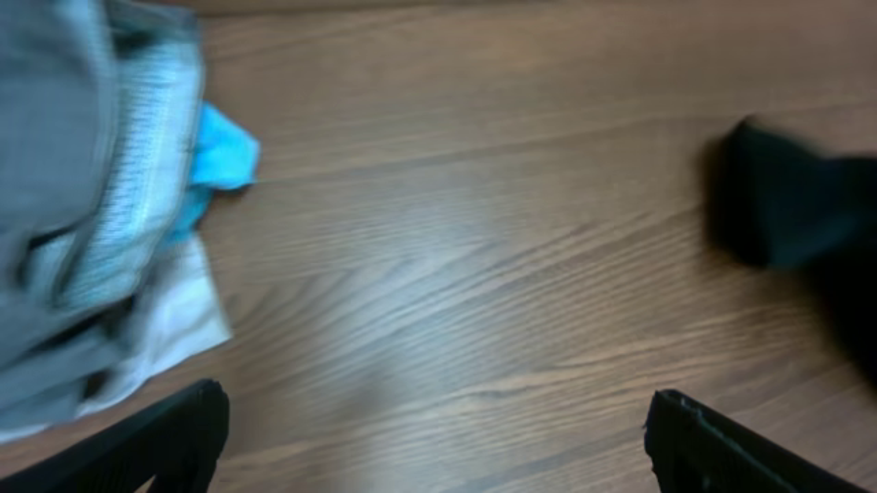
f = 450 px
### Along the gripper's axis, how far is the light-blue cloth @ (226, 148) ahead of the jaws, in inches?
~10 in

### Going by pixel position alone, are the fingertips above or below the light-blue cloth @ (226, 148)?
Below

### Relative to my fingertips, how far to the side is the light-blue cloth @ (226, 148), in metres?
Left by 0.16 m

